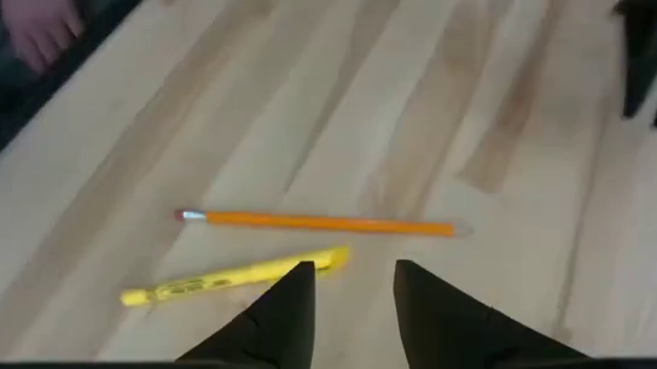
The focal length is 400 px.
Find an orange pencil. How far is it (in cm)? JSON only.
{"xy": [240, 218], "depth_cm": 24.7}
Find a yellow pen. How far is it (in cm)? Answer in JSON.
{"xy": [330, 259], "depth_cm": 24.0}
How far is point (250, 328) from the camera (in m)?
0.068
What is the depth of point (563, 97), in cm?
30.1
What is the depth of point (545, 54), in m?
0.317
